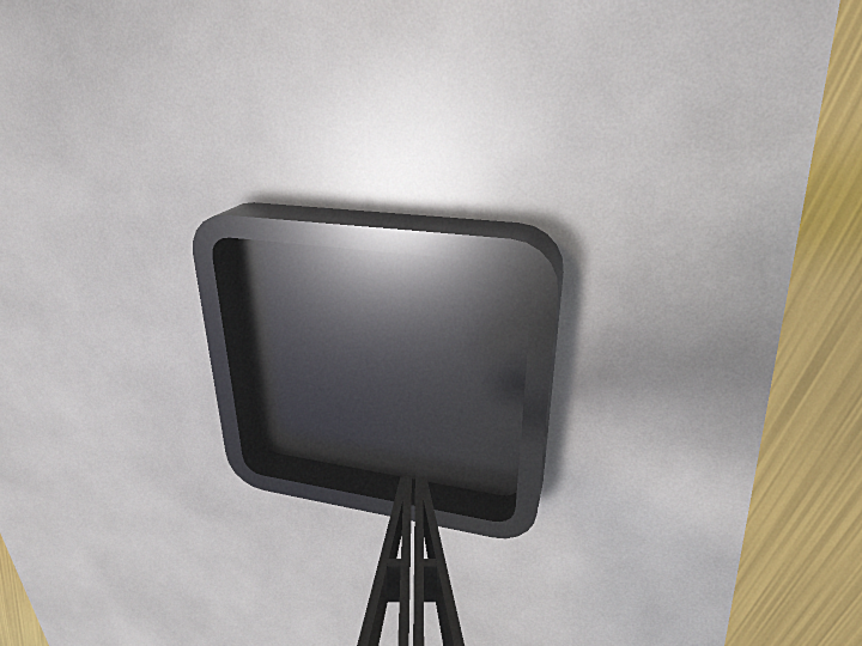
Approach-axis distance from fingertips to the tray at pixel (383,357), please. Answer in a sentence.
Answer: For the fingertips to be even with the tray, the arm must advance 2.0 in.
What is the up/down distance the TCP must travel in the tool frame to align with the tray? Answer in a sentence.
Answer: According to the wrist camera, the tray sits relative to the claw's center line at 0.3 in up.
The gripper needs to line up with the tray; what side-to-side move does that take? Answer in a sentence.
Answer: The side offset from the fingertips to the tray works out to 0.4 in left.
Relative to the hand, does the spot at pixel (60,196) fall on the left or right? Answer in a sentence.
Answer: Aligning the TCP with the spot at pixel (60,196) requires a shift to the left.
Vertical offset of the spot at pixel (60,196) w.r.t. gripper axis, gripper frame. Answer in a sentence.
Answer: For the arm to point straight at the spot at pixel (60,196), its up/down shift in the gripper's own frame is 1.9 in up.
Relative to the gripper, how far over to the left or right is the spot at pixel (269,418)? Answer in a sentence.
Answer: Relative to the jaws, the side-to-side position of the spot at pixel (269,418) is 2.1 in left.
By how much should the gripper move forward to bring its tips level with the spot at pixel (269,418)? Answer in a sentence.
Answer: The approach depth from the fingertips to the spot at pixel (269,418) is about 2.4 in.
